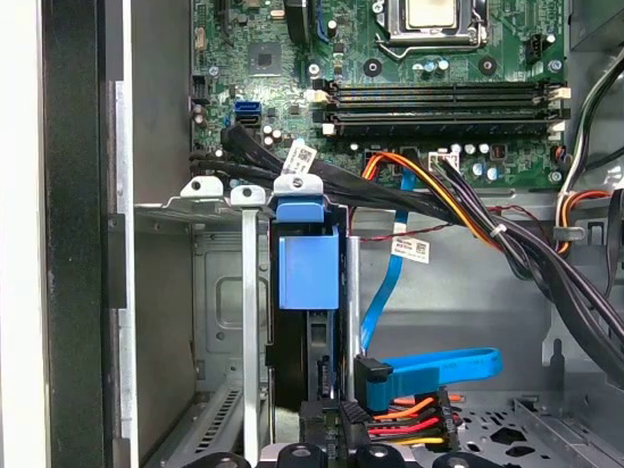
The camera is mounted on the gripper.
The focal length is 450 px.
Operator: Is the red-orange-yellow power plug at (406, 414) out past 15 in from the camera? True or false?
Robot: false
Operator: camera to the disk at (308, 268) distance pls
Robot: About 6.3 in.
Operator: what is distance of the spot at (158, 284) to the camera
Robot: Looks like 9.3 in.
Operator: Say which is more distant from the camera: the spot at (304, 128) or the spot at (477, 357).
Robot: The spot at (304, 128) is farther.
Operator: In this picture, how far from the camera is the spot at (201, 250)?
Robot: 12.4 in, roughly.
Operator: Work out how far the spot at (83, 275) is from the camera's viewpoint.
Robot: That's 5.7 in.
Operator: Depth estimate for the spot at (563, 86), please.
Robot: The camera is 11.3 in from the spot at (563, 86).
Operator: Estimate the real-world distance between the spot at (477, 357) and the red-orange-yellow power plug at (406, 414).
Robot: About 1.5 in, straight-line.
